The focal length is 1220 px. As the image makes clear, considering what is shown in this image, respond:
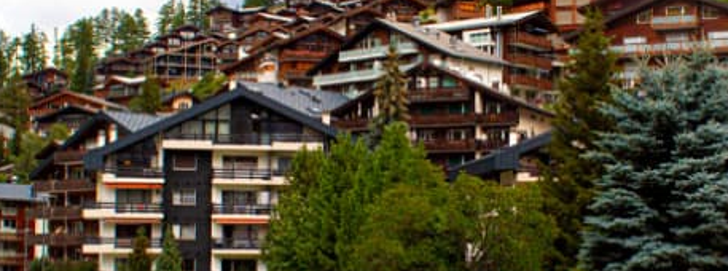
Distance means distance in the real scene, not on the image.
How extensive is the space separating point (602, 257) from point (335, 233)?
1839 cm

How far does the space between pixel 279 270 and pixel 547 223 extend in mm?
19013

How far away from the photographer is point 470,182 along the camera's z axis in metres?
32.7

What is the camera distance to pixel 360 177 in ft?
139

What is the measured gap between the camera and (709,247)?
25.5m

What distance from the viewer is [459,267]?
32811mm

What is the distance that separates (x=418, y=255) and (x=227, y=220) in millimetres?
49035

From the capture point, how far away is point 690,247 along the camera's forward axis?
2516cm

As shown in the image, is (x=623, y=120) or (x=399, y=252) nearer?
(x=623, y=120)

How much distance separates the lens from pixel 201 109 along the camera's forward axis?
261ft

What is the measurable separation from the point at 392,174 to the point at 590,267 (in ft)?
49.5

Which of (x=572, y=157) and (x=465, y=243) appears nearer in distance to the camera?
(x=465, y=243)

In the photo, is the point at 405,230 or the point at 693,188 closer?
the point at 693,188

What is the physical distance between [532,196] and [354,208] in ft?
35.3

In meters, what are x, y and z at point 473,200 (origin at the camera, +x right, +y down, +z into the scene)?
(2.90, 1.70, 32.38)

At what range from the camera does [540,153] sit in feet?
229

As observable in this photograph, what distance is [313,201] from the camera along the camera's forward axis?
45900 millimetres

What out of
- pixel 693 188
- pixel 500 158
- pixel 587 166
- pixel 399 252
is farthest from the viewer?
pixel 500 158

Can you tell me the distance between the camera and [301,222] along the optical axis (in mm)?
47720

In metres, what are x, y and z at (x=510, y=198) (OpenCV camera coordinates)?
(3.87, 1.66, 32.43)

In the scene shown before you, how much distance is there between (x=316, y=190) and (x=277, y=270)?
4.38 meters

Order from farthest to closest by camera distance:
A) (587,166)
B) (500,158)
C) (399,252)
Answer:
(500,158) > (587,166) > (399,252)

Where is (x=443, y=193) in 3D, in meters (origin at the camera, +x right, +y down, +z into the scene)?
(2.18, 1.59, 33.49)
